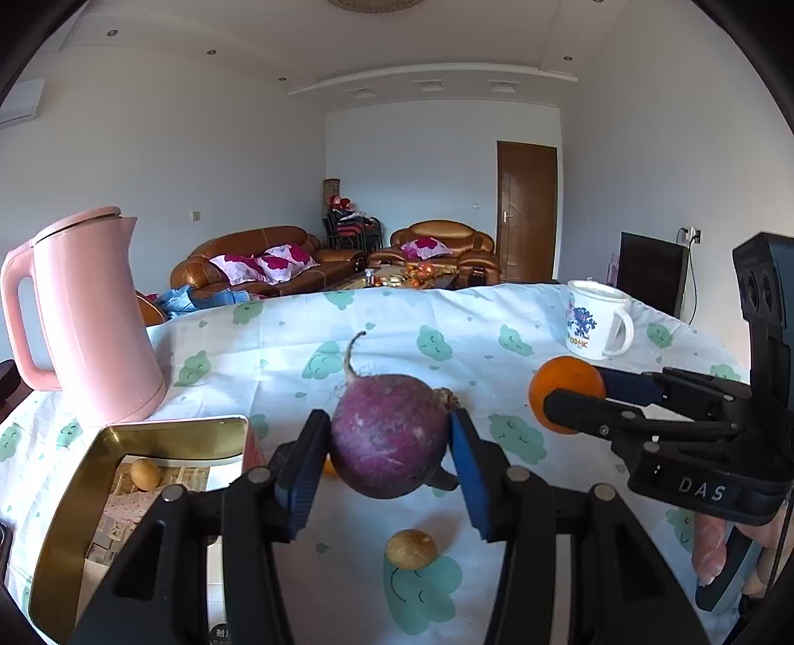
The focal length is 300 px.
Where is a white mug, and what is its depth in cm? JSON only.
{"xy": [596, 325], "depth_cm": 34.1}
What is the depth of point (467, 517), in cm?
16.8
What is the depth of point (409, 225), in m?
4.215
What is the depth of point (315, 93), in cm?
308.2
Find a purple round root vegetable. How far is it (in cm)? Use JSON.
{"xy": [390, 442], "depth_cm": 9.3}
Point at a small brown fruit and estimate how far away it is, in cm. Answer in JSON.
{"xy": [411, 548], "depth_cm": 13.1}
